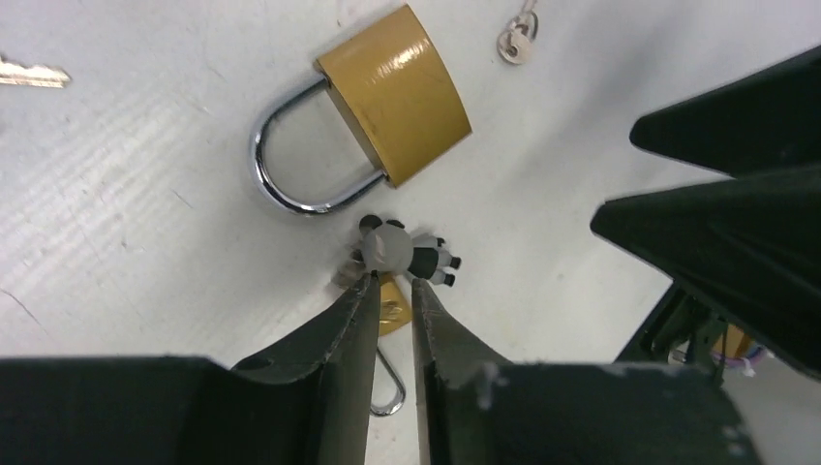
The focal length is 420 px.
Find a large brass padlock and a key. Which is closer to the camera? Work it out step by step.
Large brass padlock: pixel (383, 77), depth ~ 18.0 cm
Key: pixel (41, 77), depth ~ 14.6 cm
Comparison: 14.6 < 18.0
Closer to the camera: key
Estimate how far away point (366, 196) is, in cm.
20.5
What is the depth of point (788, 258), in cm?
11.7
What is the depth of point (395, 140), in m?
0.188
